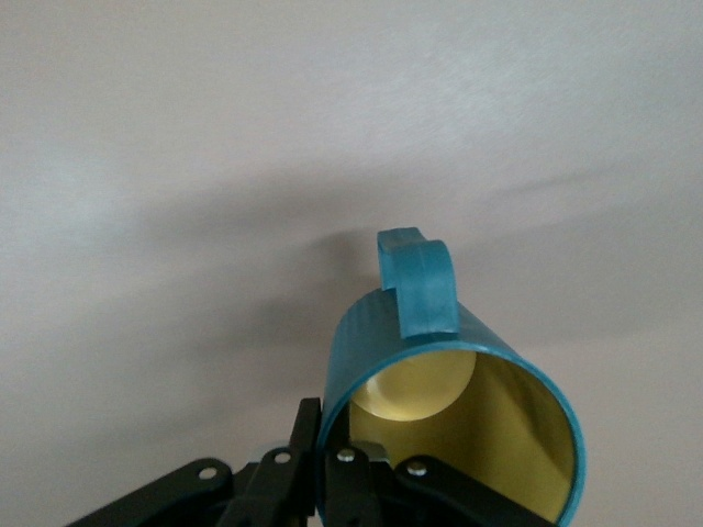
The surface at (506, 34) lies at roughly 23.2 centimeters from the camera.
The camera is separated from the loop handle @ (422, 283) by 12.3 centimeters.
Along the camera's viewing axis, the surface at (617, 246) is 26.1 centimeters out.
